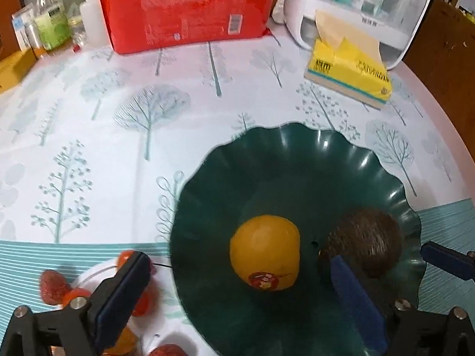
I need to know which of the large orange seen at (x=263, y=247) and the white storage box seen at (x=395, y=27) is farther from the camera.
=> the white storage box
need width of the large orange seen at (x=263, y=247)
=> ~4.7 cm
